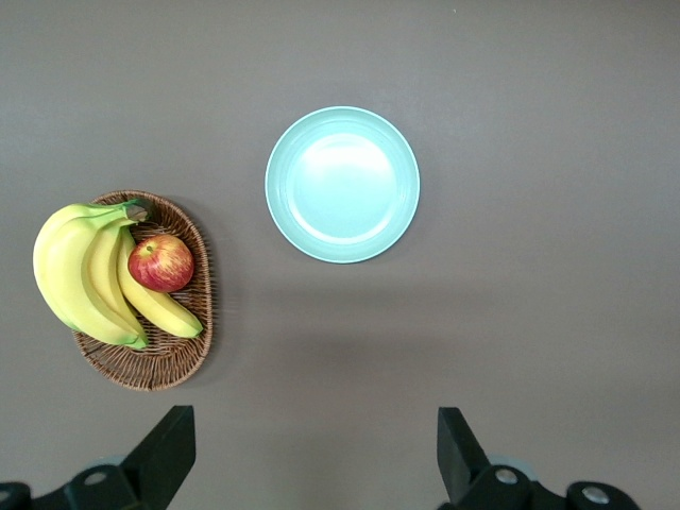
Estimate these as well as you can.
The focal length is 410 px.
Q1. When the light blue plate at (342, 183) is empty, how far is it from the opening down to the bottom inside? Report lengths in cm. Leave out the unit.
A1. 1.6

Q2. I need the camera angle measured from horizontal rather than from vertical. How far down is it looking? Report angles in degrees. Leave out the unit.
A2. 81

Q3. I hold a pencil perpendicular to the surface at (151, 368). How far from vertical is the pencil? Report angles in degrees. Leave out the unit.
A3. 27

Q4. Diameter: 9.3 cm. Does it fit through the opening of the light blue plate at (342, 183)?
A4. yes

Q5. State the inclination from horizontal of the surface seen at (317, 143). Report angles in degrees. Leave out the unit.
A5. 4

